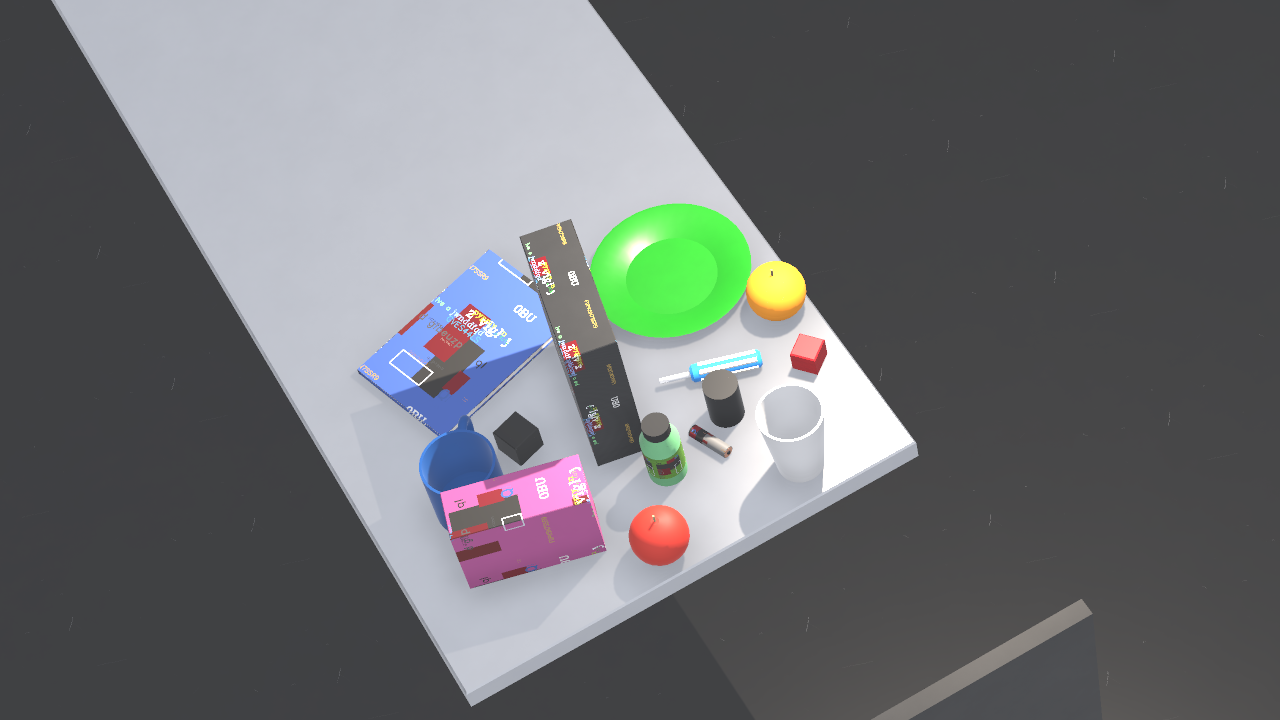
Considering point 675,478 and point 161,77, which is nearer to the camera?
point 675,478

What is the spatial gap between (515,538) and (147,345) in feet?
5.15

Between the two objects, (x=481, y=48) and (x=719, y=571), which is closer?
(x=481, y=48)

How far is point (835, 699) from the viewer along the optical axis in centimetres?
427.2

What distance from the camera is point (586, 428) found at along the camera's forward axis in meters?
3.40

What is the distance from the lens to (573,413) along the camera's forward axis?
11.507 feet

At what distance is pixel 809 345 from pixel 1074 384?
109.8cm

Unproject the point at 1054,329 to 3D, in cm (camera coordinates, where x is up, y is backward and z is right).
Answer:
(4.3, -454.0, 58.4)

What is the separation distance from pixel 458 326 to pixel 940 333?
1.17 m

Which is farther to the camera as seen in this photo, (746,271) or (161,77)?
(161,77)

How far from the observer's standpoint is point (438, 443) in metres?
3.42

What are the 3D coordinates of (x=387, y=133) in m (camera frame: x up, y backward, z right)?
(0.265, -3.768, -0.295)

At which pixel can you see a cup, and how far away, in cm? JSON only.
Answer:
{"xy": [793, 430], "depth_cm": 341.9}

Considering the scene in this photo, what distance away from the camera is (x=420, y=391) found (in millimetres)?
3544

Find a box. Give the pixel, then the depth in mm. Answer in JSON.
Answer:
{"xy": [584, 341], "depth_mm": 3302}

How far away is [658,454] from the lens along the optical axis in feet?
11.10

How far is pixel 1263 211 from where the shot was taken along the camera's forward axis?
4.59 metres

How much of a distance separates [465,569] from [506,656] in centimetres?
10.1

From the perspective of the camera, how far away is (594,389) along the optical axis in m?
3.35
